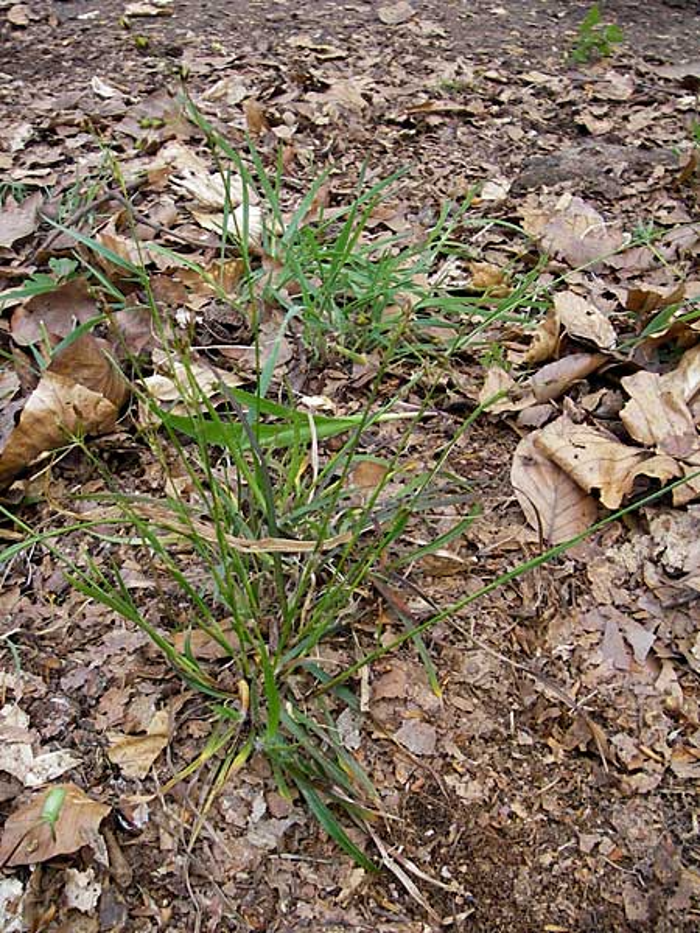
Question: How far from the camera would you say the broken leaf fragment at column 601, row 459 is? (Unit: cm) Round it. Just the number.
Answer: 78

Question: How far apart, point to point, are the surface at column 549, row 199 and the broken leaf fragment at column 601, row 459? (Unit: cm) Round it. Just the number.
Answer: 30

Question: Check which of the surface at column 493, row 779 and the surface at column 562, row 352 is farther from the camera.
Answer: surface at column 562, row 352

Question: Check: the surface at column 549, row 199 nearer than 140 centimeters to camera?
Answer: Yes

Question: How far away does the surface at column 380, row 608 sit from the point where this was shot? (Unit: cm) Round it. Just the number.
Answer: 73

